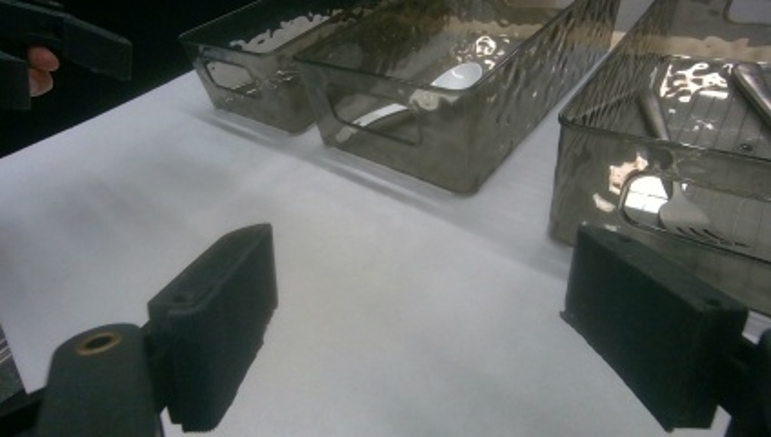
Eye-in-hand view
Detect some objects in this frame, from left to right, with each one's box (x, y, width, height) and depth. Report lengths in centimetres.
1. gray translucent plastic basket: [178, 0, 208, 133]; 33.4 cm
2. gray translucent plastic basket: [296, 0, 322, 193]; 25.7 cm
3. silver spoon: [336, 62, 148, 80]; 34.0 cm
4. gray translucent plastic basket: [551, 0, 220, 313]; 15.3 cm
5. silver fork: [640, 91, 106, 155]; 18.3 cm

